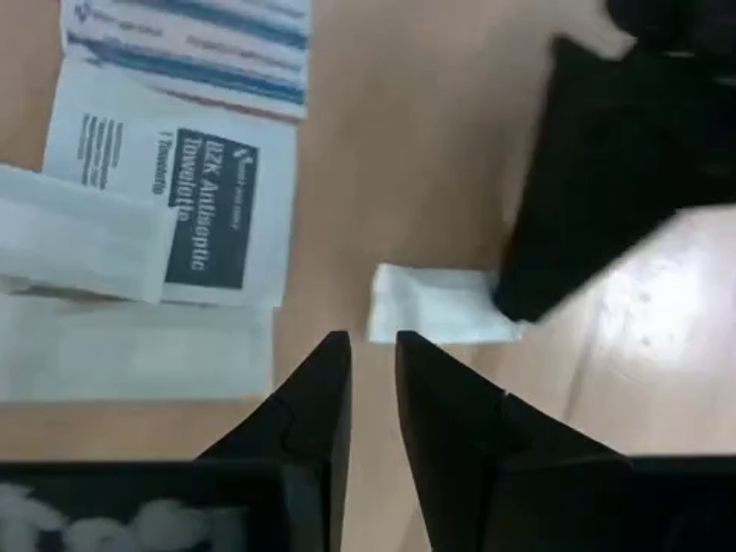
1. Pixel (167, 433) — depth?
0.110 metres.
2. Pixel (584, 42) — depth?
0.193 metres.
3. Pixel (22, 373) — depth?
0.096 metres.
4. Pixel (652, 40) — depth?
0.114 metres.
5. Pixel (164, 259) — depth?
0.111 metres.
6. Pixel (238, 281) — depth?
0.120 metres.
